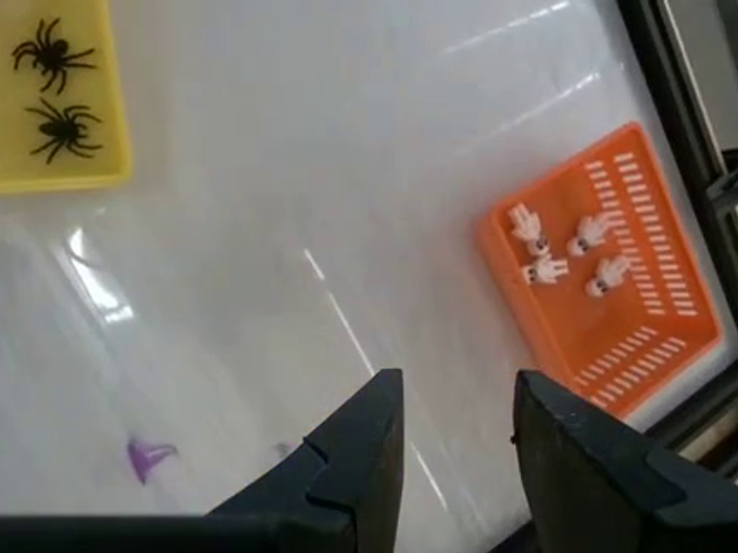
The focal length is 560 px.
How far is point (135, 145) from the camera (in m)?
0.28
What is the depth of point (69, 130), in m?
0.27
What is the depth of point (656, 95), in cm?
38.7
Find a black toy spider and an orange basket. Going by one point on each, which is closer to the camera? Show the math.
Black toy spider: at (52, 57), depth ≈ 26.4 cm
Orange basket: at (616, 341), depth ≈ 39.1 cm
Depths: 26.4 < 39.1
Closer: black toy spider
